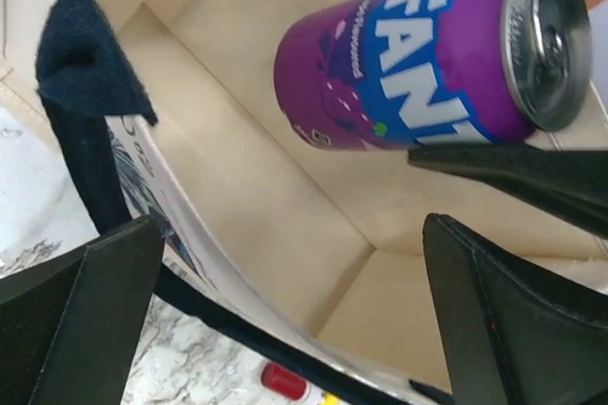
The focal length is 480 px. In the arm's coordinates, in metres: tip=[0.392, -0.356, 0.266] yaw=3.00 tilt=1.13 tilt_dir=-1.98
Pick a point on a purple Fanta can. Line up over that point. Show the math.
Purple Fanta can: pixel (471, 51)
Going straight down, the gripper lands at: (147, 242)
Error right in the picture ≈ 0.034 m
Error up in the picture ≈ 0.046 m
Picture right, in the arm's axes = (cos(yaw), sin(yaw)) = (cos(3.00), sin(3.00)) = (-0.990, 0.141)
Picture up, in the arm's axes = (-sin(yaw), cos(yaw)) = (-0.141, -0.990)
Move = error right · picture right + error up · picture up = 0.034 · (-0.990, 0.141) + 0.046 · (-0.141, -0.990) = (-0.040, -0.041) m
Target = tip + move = (0.392, -0.356) + (-0.040, -0.041) = (0.352, -0.397) m
Distance to move = √((-0.040)² + (-0.041)²) = 0.057 m
Lined up to begin with (within 0.02 m)? 0.057 ≥ 0.02, so no
